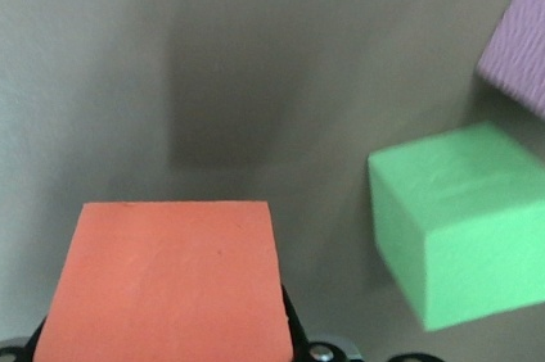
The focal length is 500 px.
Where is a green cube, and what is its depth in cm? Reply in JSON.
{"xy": [468, 225], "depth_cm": 18.6}
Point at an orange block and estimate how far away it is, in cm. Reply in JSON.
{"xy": [161, 280], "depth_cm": 12.5}
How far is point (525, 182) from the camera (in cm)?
19.5
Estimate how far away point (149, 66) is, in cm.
20.7
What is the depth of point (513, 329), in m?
0.313
